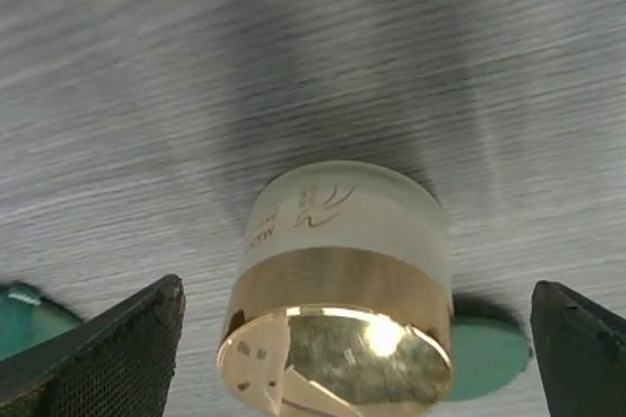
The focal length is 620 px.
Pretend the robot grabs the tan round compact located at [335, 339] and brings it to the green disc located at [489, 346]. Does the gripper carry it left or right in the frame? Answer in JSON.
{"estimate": "right"}
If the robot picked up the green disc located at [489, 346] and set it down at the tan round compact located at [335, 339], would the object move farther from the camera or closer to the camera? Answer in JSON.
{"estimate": "closer"}
